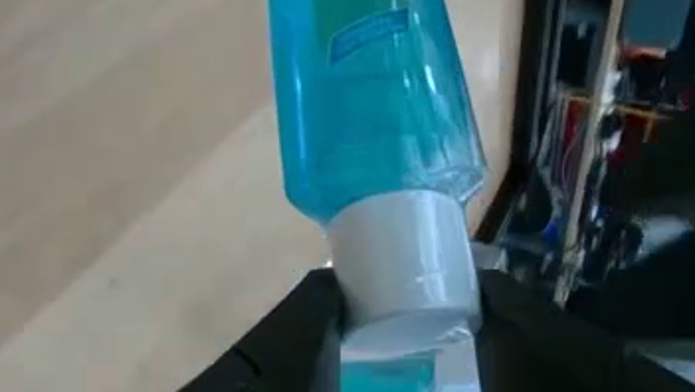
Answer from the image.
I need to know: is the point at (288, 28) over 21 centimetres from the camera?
nope
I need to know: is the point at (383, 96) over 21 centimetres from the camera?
nope
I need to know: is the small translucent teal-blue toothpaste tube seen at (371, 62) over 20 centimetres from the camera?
nope
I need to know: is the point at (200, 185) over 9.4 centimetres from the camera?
yep
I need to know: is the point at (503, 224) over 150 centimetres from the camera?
nope
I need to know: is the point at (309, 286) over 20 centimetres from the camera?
nope
